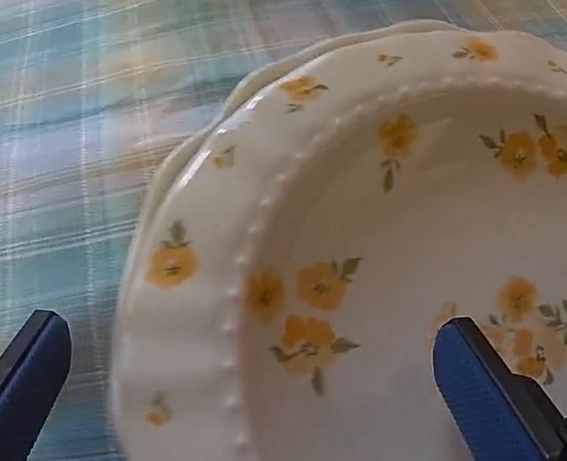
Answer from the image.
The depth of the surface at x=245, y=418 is 0.101 meters.
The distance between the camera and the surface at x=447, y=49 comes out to 0.145 meters.
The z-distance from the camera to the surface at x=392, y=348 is 0.130 meters.
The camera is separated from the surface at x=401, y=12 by 0.226 meters.
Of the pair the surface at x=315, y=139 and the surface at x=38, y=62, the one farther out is the surface at x=38, y=62.
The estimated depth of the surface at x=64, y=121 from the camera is 0.188 meters.
